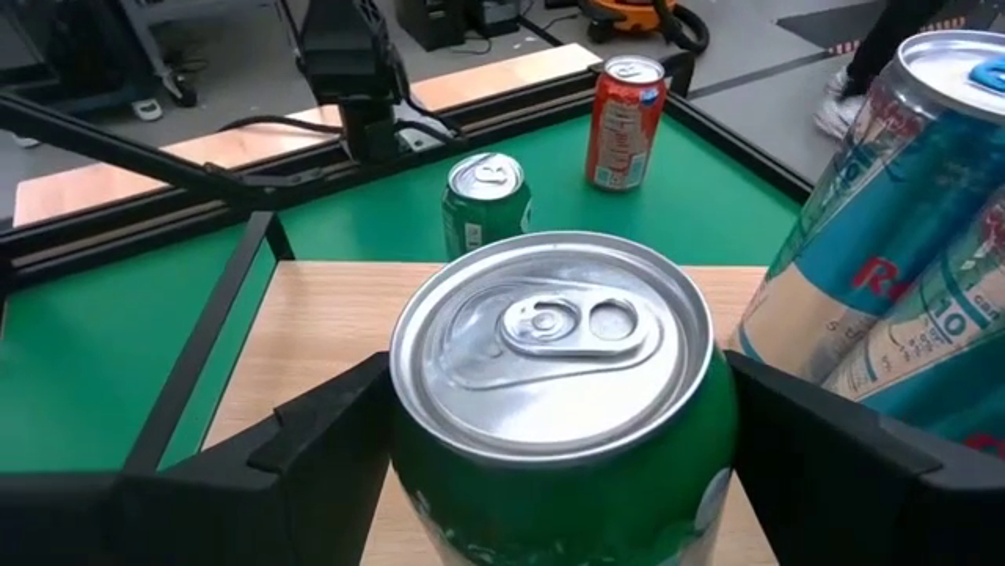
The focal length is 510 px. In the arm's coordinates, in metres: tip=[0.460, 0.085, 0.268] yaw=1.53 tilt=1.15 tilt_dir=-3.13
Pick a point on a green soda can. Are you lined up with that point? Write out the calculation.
Green soda can: pixel (559, 392)
Where the gripper would land if lowered vertically: (553, 371)
Gap right in the picture ~ 0.000 m
Gap up in the picture ~ -0.018 m
Picture right, in the arm's axes = (cos(yaw), sin(yaw)) = (cos(1.53), sin(1.53)) = (0.041, 0.999)
Picture up, in the arm's axes = (-sin(yaw), cos(yaw)) = (-0.999, 0.041)
Move = gap right * picture right + gap up * picture up = 0.000 * (0.041, 0.999) + (-0.018) * (-0.999, 0.041) = (0.018, -0.001) m
New position = tip + move = (0.460, 0.085) + (0.018, -0.001) = (0.478, 0.084) m
Length of the move = sqrt(0.018**2 + (-0.001)**2) = 0.018 m
Lined up (within 0.02 m)? 0.018 < 0.02, so yes
